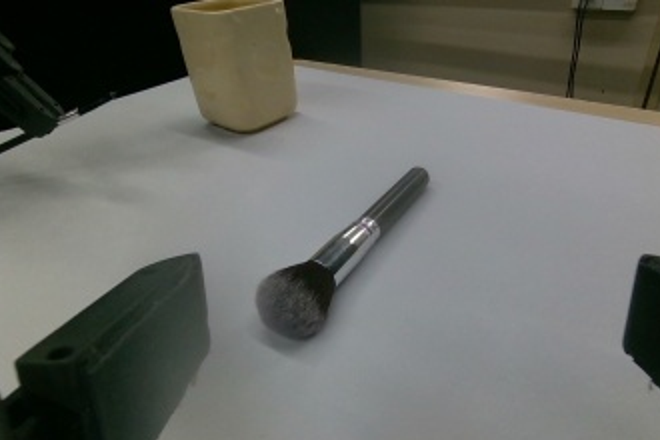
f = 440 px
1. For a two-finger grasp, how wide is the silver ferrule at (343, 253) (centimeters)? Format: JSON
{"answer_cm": 1.8}
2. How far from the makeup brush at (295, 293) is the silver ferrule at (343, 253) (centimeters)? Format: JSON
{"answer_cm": 4.3}
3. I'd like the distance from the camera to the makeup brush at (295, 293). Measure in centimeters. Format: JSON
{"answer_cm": 19.9}
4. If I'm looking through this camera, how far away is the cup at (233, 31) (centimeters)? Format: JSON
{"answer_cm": 36.6}
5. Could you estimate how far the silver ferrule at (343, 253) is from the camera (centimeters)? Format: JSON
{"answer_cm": 23.4}
